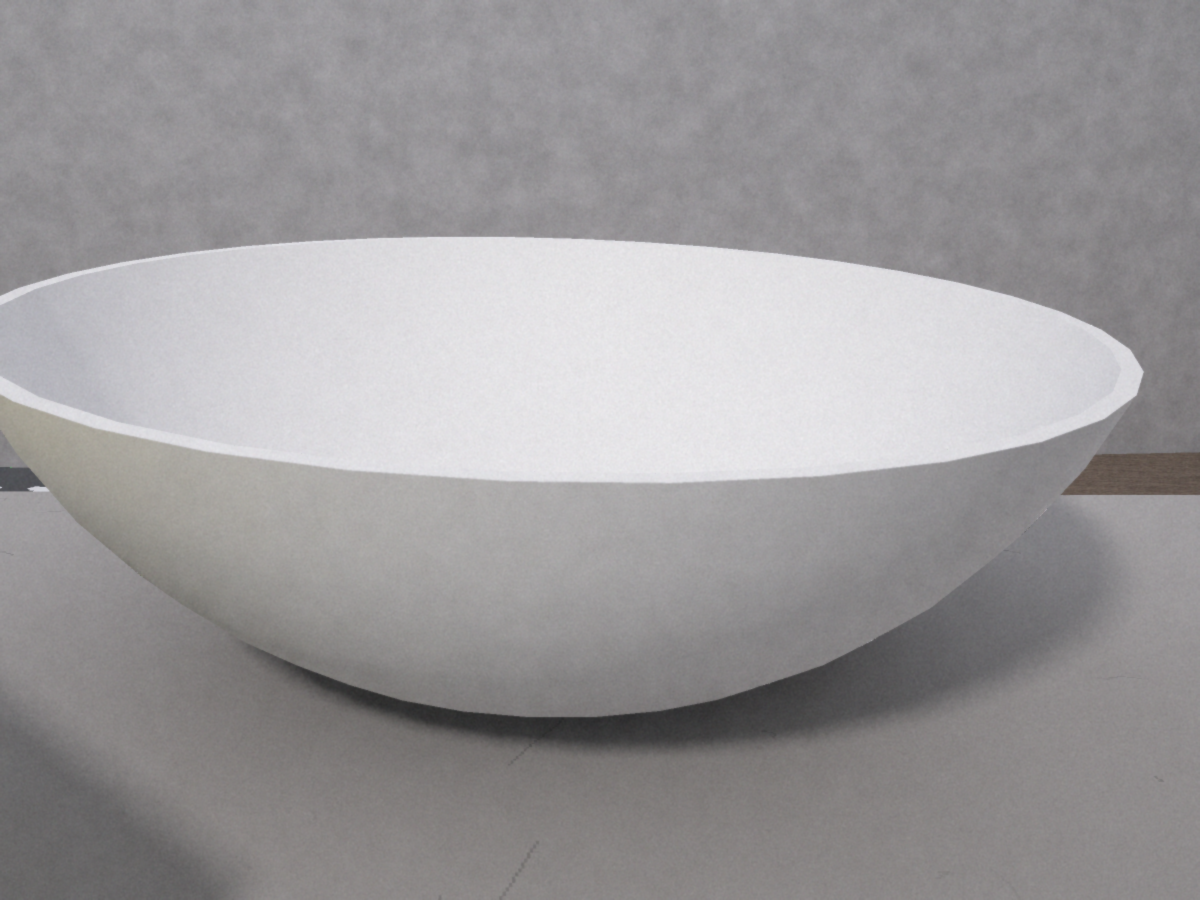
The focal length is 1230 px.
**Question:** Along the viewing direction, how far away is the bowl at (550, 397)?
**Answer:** 284 mm

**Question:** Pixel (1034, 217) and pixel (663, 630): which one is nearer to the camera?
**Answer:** pixel (663, 630)

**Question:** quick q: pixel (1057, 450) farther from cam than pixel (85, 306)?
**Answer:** no

